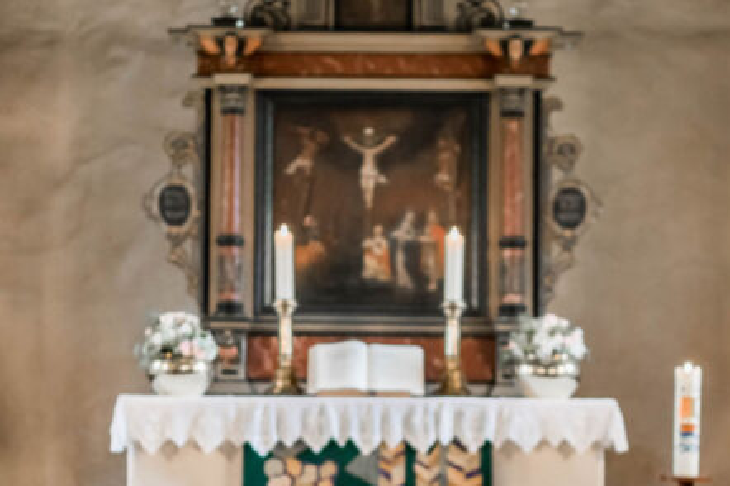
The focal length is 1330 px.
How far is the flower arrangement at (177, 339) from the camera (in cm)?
582.8
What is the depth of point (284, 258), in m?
5.750
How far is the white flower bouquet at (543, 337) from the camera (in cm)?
589.5
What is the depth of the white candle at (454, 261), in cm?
576.0
